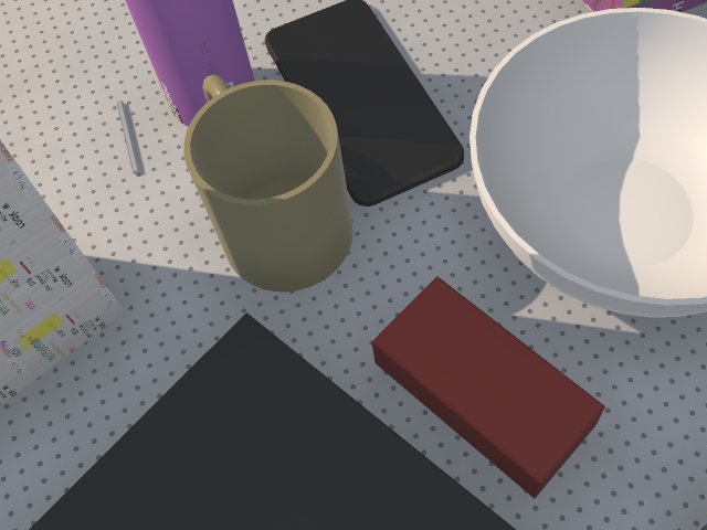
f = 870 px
Query: Please report the distance between the lens and the bowl at x=654, y=161. Measure in mm.
Result: 484
Query: Assess if the phone at x=367, y=99 is at a larger distance from the camera than the block at x=486, y=385. Yes or no?
Result: Yes
Query: What distance is the mug at x=270, y=161 from the camera at? Measure in mm.
Result: 481
Query: How far off is the point at x=583, y=146 from whoever took this picture? Measure in mm.
Result: 490
Query: how far is the block at x=486, y=385 from the mug at x=270, y=161 in real life
Measure in mm.
Result: 175
